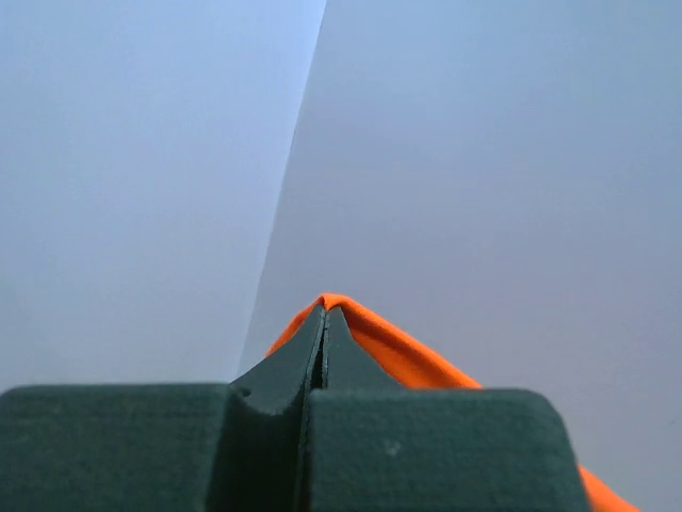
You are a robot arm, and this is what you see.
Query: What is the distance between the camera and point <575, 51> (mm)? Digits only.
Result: 506
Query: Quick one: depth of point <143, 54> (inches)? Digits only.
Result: 12.4
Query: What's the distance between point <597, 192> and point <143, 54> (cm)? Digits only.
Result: 53.6
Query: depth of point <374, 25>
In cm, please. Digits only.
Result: 56.1
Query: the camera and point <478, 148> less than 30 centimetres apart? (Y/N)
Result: N
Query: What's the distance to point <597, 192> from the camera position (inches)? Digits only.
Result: 21.2
